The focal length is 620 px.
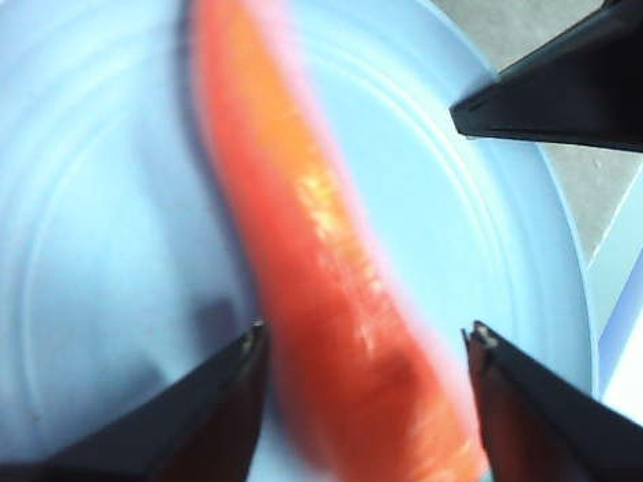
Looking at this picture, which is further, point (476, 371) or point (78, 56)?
point (78, 56)

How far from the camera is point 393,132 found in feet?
0.678

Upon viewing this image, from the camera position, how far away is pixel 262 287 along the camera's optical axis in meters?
0.174

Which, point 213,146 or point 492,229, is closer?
point 213,146

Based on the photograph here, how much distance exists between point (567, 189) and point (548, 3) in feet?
0.399

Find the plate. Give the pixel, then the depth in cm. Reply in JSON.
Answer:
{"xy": [61, 233], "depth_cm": 16.3}

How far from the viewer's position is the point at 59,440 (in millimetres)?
157

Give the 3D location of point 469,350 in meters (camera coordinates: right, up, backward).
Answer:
(0.031, -0.023, -0.129)

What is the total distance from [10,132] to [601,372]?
0.279 meters

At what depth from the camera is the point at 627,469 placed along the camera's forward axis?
7.2 centimetres

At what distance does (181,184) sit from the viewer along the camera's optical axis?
0.179 metres

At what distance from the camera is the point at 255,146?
0.553ft

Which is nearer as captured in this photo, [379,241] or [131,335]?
[131,335]

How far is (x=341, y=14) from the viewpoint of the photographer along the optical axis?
0.190 m

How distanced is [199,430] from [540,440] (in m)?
0.050

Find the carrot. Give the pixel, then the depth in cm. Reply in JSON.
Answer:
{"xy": [320, 260], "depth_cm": 16.6}

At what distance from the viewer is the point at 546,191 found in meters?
0.221

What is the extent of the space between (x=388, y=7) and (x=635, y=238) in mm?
225

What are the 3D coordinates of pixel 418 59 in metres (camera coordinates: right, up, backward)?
(0.033, 0.061, -0.205)
